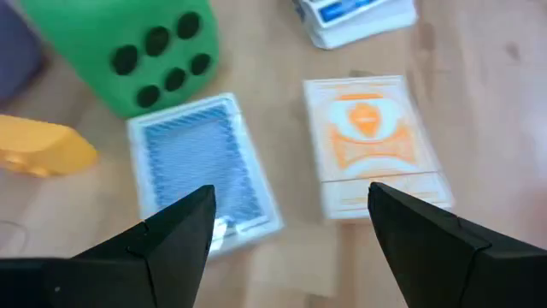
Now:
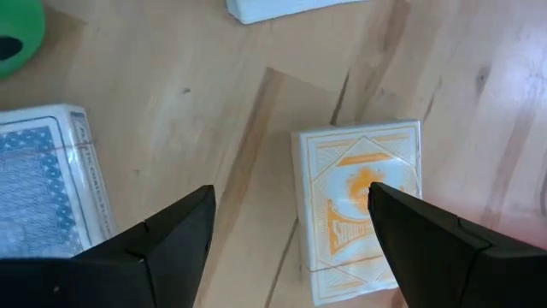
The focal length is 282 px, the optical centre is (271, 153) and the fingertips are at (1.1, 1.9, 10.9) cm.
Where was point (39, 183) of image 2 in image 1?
[219, 138]
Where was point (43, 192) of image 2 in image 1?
[222, 143]
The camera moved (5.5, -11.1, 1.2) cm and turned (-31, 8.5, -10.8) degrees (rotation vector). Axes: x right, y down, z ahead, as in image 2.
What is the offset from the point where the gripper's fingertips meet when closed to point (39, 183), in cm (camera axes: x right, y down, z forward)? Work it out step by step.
In image 1: (219, 138)
Lens distortion: small
Without the rotation = (219, 138) rotated by (31, -8.5, 10.8) degrees = (178, -60)
Shift in y = -60 − 183 = -243 px
Pixels from centre = -60 − 153 = -213 px
Depth = (focal length × move down − pixels from centre × move ahead) / shift = (282 × (-11.1) − (-213) × 1.2) / (-243) = (-3130.2 − (-255.6)) / (-243) = -2874.6 / (-243) = 11.8 cm
Right of the camera ≈ -9.9 cm
Down from the camera ≈ 1.3 cm
Offset = (right, down, depth) − fingertips = (-9.9, 1.3, 11.8) − (1.1, 1.9, 10.9) = (-11.0, -0.6, 0.9) cm
Would the fingertips close on that exact spot? no
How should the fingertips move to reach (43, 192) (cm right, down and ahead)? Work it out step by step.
In image 1: (222, 143)
Lens distortion: small
Without the rotation = (222, 143) rotated by (31, -8.5, 10.8) degrees = (182, -51)
Shift in y = -51 − 192 = -243 px
Pixels from centre = -51 − 153 = -204 px
Depth = (focal length × move down − pixels from centre × move ahead) / shift = (282 × (-11.1) − (-204) × 1.2) / (-243) = (-3130.2 − (-244.8)) / (-243) = -2885.4 / (-243) = 11.9 cm
Right of the camera ≈ -9.8 cm
Down from the camera ≈ 1.7 cm
Offset = (right, down, depth) − fingertips = (-9.8, 1.7, 11.9) − (1.1, 1.9, 10.9) = (-10.9, -0.2, 1.0) cm
Would the fingertips close on that exact spot? no
